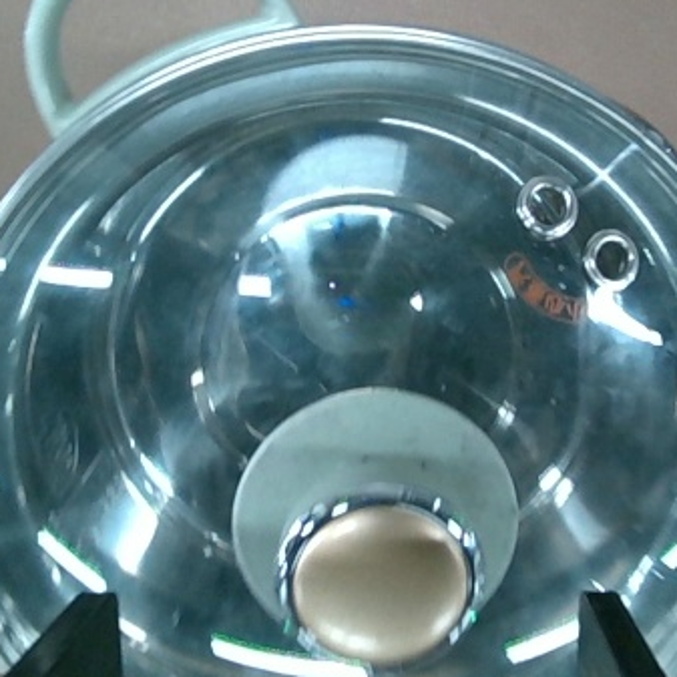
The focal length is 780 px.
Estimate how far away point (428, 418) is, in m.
0.190
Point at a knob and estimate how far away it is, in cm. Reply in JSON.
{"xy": [376, 579], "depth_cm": 16.6}
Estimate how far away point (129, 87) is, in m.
0.199
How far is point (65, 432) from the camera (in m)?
0.245
